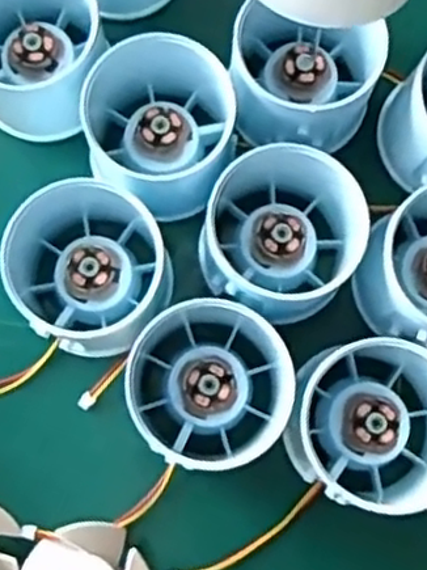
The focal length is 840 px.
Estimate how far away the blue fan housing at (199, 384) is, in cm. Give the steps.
Edges: (211, 298), (212, 472)
Physical span ≈ 5.8 cm
Apparent span = √((212 - 211)² + (472 - 298)²) = 174 px
Distance from the camera = focal length × physical span / apparent span = 840 × 5.8 / 174 = 28.0 cm
